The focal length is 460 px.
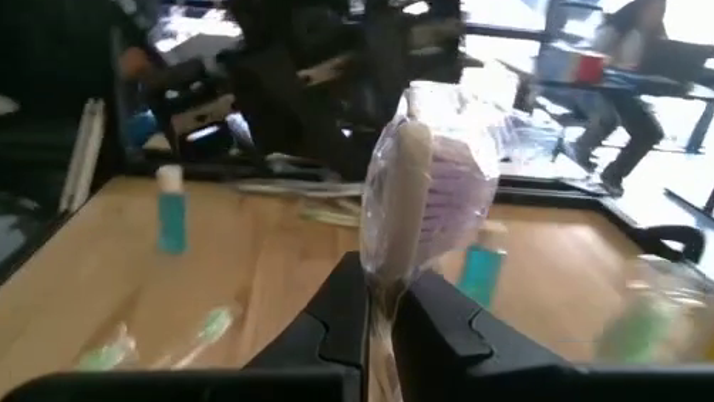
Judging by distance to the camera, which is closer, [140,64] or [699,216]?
[140,64]

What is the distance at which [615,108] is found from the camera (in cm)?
284.4

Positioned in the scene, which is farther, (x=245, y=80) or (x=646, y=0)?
(x=646, y=0)

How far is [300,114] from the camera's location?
22.0 cm

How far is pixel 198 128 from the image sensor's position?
0.238m

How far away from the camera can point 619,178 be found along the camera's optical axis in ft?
9.920

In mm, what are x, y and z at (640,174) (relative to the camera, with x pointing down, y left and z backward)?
(-192, -1992, -3296)

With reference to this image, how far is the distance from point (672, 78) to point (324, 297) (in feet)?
9.362

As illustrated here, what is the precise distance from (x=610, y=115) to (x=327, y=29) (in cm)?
307.3

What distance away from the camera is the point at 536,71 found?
89.74 inches

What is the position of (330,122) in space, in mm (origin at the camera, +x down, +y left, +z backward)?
(-37, 13, -215)

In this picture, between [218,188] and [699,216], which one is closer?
[218,188]

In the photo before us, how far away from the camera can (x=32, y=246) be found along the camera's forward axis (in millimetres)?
465

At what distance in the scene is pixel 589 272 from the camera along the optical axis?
0.559 meters

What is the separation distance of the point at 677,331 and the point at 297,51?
47.2 cm

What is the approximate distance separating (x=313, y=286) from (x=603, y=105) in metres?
2.904

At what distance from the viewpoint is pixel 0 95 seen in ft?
3.240

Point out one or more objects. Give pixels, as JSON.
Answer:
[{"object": "plastic-wrapped toothbrush", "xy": [423, 183]}]
